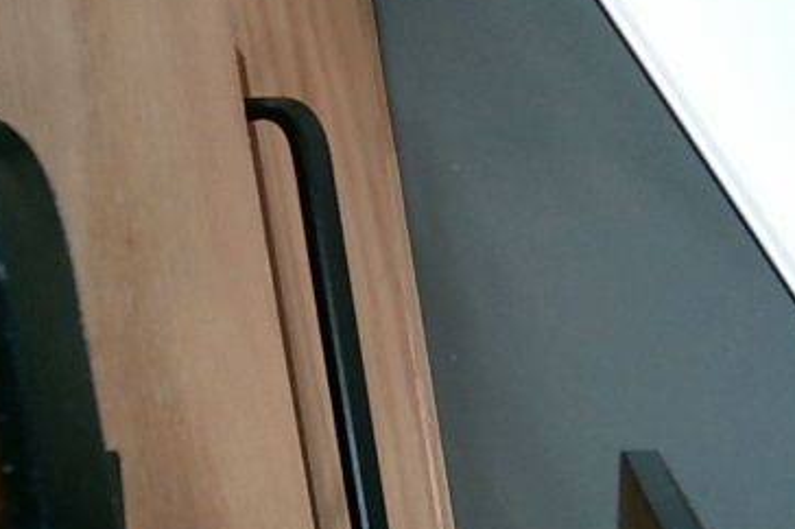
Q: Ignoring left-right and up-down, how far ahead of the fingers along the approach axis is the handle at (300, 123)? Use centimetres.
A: About 11.0 centimetres
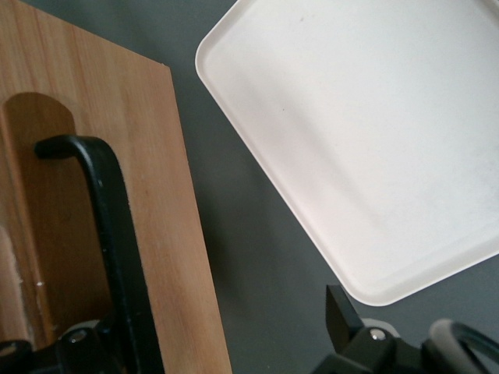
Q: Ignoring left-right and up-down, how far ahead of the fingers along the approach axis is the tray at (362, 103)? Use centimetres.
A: About 18.6 centimetres
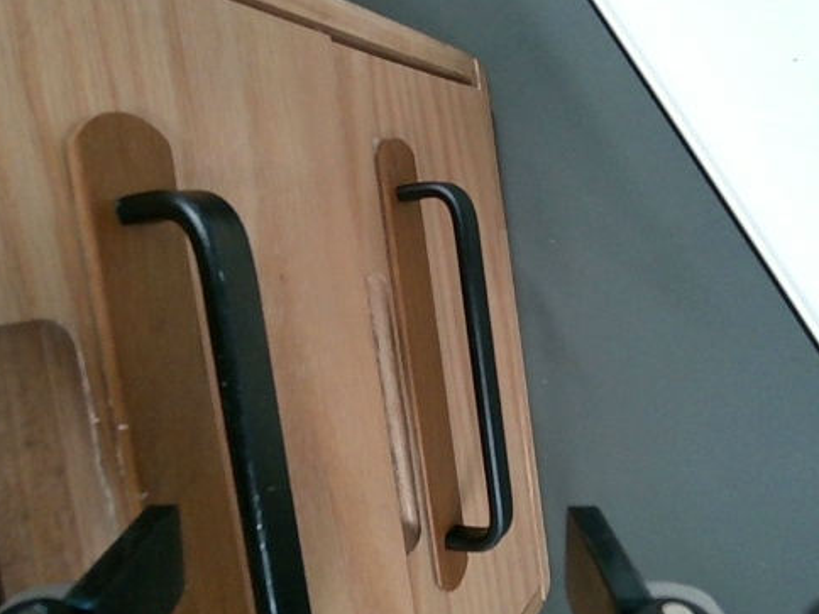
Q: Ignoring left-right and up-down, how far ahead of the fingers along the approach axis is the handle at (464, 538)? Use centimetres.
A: About 13.8 centimetres
